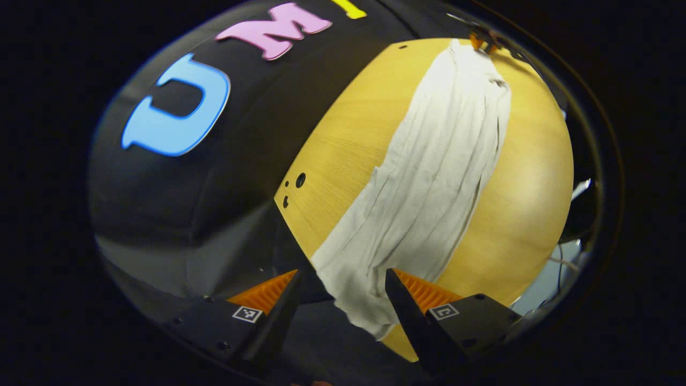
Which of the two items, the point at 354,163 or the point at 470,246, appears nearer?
the point at 470,246

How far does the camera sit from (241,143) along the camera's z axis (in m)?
0.384

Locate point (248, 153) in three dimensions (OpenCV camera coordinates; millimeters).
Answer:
(-267, -139, 420)

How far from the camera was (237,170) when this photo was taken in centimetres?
42.0

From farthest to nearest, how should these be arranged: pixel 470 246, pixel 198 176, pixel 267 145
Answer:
1. pixel 267 145
2. pixel 198 176
3. pixel 470 246

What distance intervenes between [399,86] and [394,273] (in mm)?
518

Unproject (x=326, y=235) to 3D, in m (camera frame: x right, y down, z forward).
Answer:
(-0.034, 0.091, 0.344)

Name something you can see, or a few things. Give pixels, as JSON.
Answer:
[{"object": "wooden table", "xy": [525, 203]}]

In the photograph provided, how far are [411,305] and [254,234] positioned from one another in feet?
1.749

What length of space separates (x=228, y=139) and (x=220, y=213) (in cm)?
25.2

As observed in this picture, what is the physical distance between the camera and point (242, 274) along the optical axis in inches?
16.13

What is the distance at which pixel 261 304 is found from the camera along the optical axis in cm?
7.5

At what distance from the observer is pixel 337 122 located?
493mm

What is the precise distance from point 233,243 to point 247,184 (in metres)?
0.219

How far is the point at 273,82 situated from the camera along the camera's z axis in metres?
0.326

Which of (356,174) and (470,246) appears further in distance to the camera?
(356,174)

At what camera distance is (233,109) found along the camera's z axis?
29.8cm

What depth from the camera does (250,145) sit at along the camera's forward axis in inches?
16.06
